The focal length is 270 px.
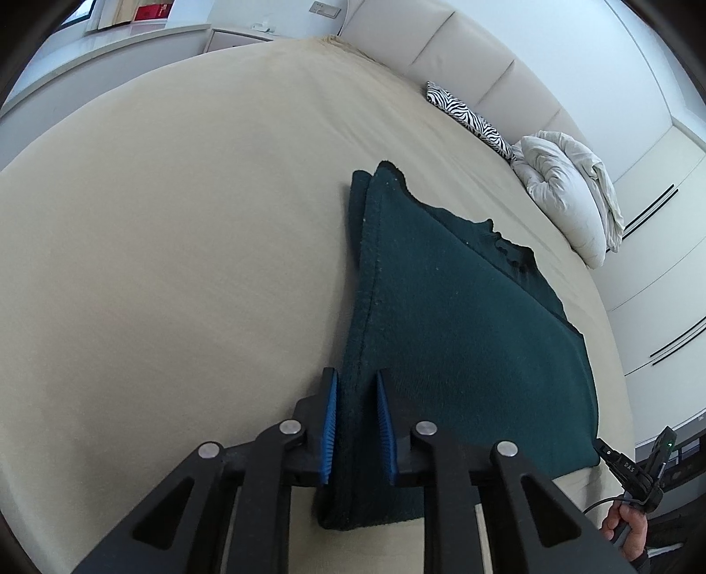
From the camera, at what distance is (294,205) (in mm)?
151

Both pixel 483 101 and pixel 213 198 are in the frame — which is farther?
pixel 483 101

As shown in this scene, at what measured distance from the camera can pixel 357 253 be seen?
15.8 centimetres

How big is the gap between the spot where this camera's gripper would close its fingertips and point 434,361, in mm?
49

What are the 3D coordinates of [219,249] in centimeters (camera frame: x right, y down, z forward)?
(-6.1, -2.5, 11.1)

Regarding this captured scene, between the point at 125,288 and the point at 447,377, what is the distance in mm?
167

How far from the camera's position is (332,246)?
0.149 metres

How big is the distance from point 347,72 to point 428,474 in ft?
2.492

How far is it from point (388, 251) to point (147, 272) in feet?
0.437

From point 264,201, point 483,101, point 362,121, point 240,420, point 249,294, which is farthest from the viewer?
point 483,101

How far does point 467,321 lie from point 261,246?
139mm

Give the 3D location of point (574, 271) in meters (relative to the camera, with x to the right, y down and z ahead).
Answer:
(0.747, -0.109, 0.678)

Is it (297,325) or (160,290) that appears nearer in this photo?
(160,290)

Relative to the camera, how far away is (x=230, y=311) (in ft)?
0.330

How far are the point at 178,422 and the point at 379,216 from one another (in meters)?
0.163

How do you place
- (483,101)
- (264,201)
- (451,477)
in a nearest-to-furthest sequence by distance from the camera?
(451,477)
(264,201)
(483,101)

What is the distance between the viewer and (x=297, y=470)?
0.062 m

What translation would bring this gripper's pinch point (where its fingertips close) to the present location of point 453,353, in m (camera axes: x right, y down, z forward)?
(0.062, -0.004, 0.027)

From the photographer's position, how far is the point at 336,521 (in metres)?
0.080

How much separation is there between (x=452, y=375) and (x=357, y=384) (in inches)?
2.61

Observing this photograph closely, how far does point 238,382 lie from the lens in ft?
0.292

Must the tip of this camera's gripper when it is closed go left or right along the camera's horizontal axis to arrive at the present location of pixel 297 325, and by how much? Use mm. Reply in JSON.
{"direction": "left", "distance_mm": 24}

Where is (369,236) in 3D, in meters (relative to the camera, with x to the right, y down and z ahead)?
(0.010, -0.041, 0.162)

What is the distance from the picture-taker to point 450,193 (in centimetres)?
33.4

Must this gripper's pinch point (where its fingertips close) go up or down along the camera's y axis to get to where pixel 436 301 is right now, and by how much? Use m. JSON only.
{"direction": "up", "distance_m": 0.036}

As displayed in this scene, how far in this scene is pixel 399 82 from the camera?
92.1 centimetres

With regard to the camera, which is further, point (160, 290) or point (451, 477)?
point (160, 290)
